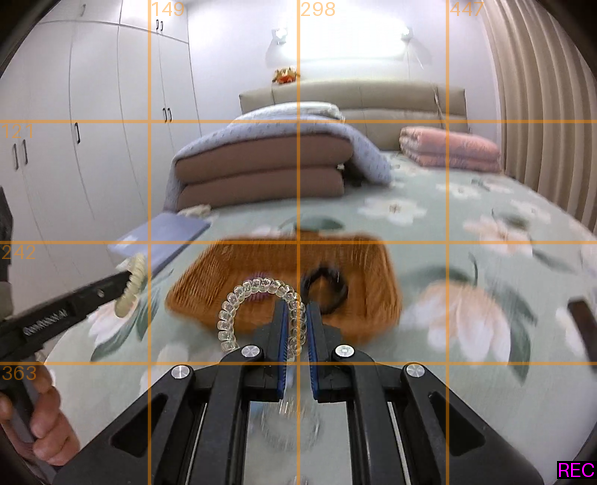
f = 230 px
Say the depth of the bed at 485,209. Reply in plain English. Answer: The range from the camera to the bed at 485,209 is 525 millimeters.
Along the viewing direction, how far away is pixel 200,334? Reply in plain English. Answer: As far as I can tell, pixel 200,334 is 285 millimeters from the camera.
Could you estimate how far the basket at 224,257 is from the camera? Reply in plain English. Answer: The basket at 224,257 has a depth from the camera of 385 millimeters.
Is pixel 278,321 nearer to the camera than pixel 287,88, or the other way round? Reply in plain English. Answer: Depth-wise, of pixel 287,88 and pixel 278,321, the nearer is pixel 278,321.
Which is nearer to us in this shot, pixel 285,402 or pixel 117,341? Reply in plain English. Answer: Comparing how far pixel 285,402 and pixel 117,341 are from the camera, the nearer is pixel 285,402.
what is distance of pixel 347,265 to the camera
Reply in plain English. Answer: Pixel 347,265 appears at a camera distance of 353 millimeters.
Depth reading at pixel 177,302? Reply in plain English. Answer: In camera coordinates, pixel 177,302 has a depth of 265 millimeters.
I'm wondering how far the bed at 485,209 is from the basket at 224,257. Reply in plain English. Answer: From the basket at 224,257 to the bed at 485,209 it is 736 millimeters.
